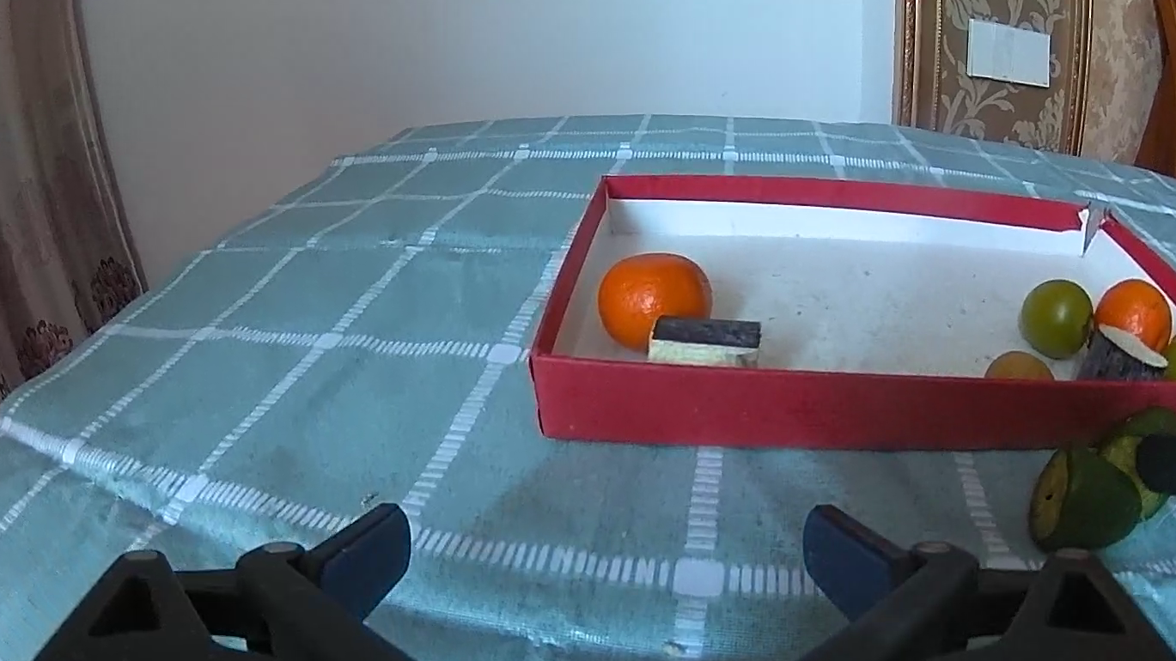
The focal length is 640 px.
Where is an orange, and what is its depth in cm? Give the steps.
Location: (655, 298)
Endpoints: (601, 322), (700, 268)
Size in the image = sqrt((700 - 601)^2 + (322 - 268)^2) = 113 px
Real size ≈ 4.3 cm
Depth = focal length * real size / size in the image = 640 * 4.3 / 113 = 24.4 cm
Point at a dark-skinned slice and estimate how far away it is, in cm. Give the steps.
Location: (704, 341)
Endpoints: (649, 339), (758, 344)
Size in the image = sqrt((758 - 649)^2 + (344 - 339)^2) = 109 px
Real size ≈ 3.4 cm
Depth = focal length * real size / size in the image = 640 * 3.4 / 109 = 20.0 cm
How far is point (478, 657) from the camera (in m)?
0.144
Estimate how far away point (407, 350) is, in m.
0.272
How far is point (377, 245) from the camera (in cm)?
38.1
